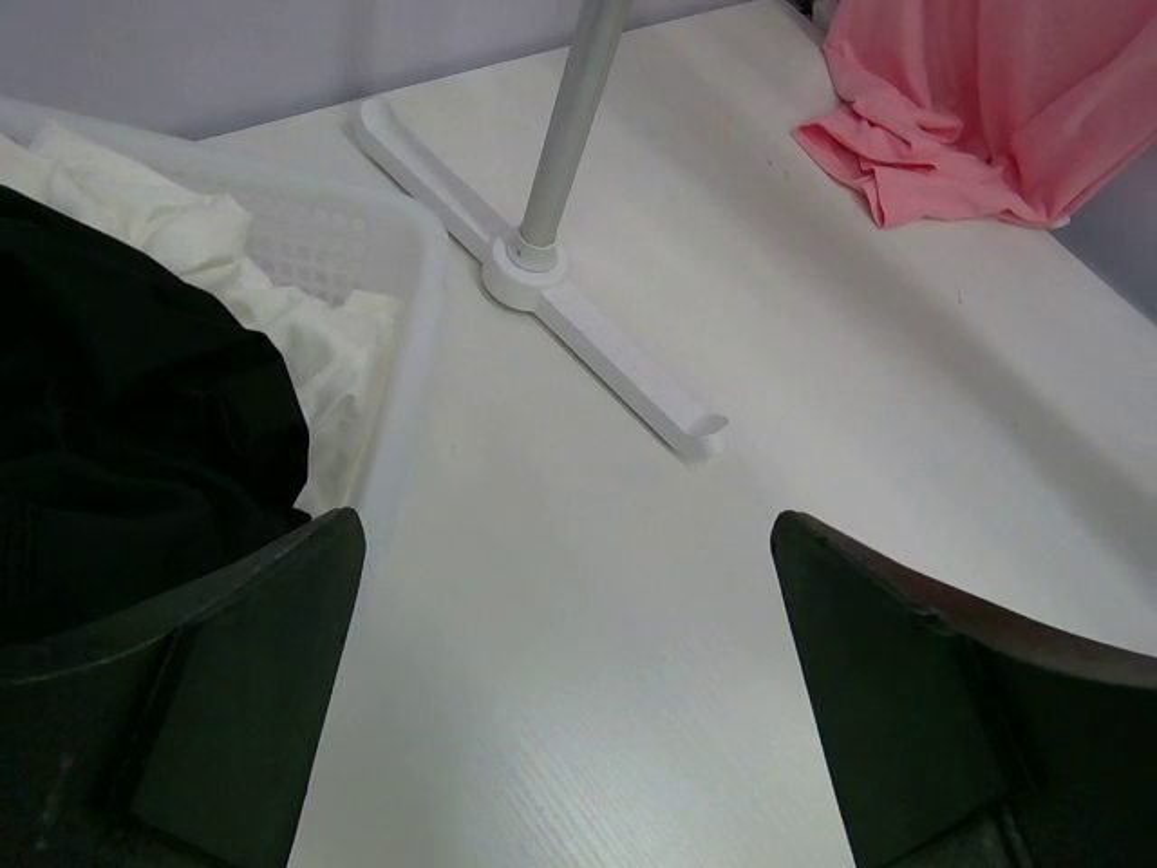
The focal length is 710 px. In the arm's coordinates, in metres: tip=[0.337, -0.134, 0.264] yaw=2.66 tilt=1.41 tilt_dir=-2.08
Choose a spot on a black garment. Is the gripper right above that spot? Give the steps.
Black garment: at (154, 434)
Spot straight below the gripper: (471, 726)
Error right in the picture ≈ -0.141 m
Error up in the picture ≈ 0.080 m
Picture right, in the arm's axes = (cos(yaw), sin(yaw)) = (cos(2.66), sin(2.66)) = (-0.886, 0.463)
Picture up, in the arm's axes = (-sin(yaw), cos(yaw)) = (-0.463, -0.886)
Move = error right × picture right + error up × picture up = -0.141 × (-0.886, 0.463) + 0.080 × (-0.463, -0.886) = (0.088, -0.136) m
New position = tip + move = (0.337, -0.134) + (0.088, -0.136) = (0.425, -0.270) m
Distance to move = √(0.088² + (-0.136)²) = 0.162 m
Lined up (within 0.02 m)? 0.162 ≥ 0.02, so no
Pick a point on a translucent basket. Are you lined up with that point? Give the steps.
Translucent basket: at (331, 239)
Spot straight below the gripper: (471, 726)
Error right in the picture ≈ -0.107 m
Error up in the picture ≈ 0.237 m
Picture right, in the arm's axes = (cos(yaw), sin(yaw)) = (cos(2.66), sin(2.66)) = (-0.886, 0.463)
Picture up, in the arm's axes = (-sin(yaw), cos(yaw)) = (-0.463, -0.886)
Move = error right × picture right + error up × picture up = -0.107 × (-0.886, 0.463) + 0.237 × (-0.463, -0.886) = (-0.015, -0.260) m
New position = tip + move = (0.337, -0.134) + (-0.015, -0.260) = (0.322, -0.394) m
Distance to move = √((-0.015)² + (-0.260)²) = 0.260 m
Lined up (within 0.02 m)? 0.260 ≥ 0.02, so no
